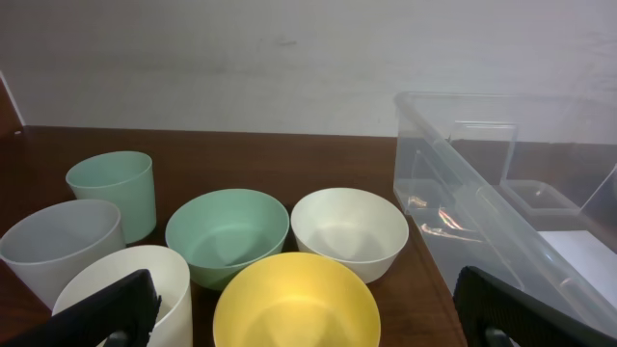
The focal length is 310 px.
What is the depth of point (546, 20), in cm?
52.2
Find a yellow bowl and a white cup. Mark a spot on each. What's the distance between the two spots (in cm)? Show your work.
Yellow bowl: at (296, 303), depth ≈ 28.3 cm
White cup: at (65, 236), depth ≈ 27.3 cm
Gap in the image plane ≈ 21.3 cm
Depth gap = 28.3 − 27.3 = 1.0 cm
Straight-line distance = √(gap in the image plane² + depth gap²) = √(21.3² + 1.0²) = 21.3 cm
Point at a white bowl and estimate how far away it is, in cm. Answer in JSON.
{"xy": [350, 227], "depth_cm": 37.8}
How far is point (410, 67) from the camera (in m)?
0.563
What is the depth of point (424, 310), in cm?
28.9
